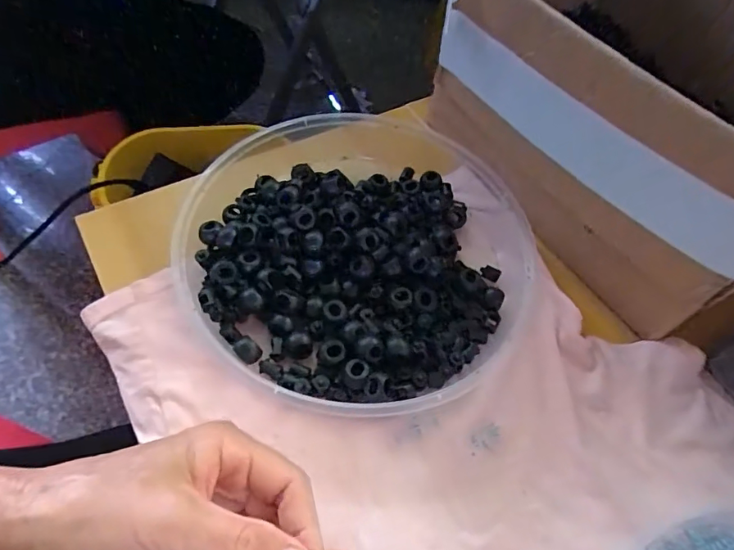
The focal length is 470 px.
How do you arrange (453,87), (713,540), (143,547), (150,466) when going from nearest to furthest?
(143,547) → (150,466) → (713,540) → (453,87)

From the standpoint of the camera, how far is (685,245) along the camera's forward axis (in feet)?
0.908

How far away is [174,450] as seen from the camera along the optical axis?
0.709 feet

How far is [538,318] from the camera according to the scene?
12.96 inches

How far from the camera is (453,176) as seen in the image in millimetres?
399

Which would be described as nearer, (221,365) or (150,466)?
(150,466)

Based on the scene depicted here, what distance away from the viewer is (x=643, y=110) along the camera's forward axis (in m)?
0.270

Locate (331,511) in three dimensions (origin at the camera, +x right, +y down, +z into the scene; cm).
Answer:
(-2.0, 13.0, 26.0)

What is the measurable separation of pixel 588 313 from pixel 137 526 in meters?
0.319

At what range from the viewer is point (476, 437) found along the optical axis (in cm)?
28.4

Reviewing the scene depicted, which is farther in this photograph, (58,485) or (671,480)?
(671,480)

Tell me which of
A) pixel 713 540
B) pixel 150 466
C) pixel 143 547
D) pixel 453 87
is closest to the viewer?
pixel 143 547

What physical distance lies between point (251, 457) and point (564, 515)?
0.179 metres

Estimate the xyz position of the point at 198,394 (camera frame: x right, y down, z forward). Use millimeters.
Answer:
(-101, 72, 285)

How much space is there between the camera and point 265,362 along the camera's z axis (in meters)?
0.291

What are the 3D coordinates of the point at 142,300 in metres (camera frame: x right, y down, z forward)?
(-0.148, 0.017, 0.314)

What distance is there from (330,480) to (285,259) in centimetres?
14.0

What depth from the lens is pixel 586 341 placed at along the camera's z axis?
1.048ft

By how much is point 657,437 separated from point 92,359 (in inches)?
33.84

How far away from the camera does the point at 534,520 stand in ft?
0.868

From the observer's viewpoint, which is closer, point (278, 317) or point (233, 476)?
point (233, 476)

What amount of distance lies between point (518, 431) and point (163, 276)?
0.252m

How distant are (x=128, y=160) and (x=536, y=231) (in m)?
0.491
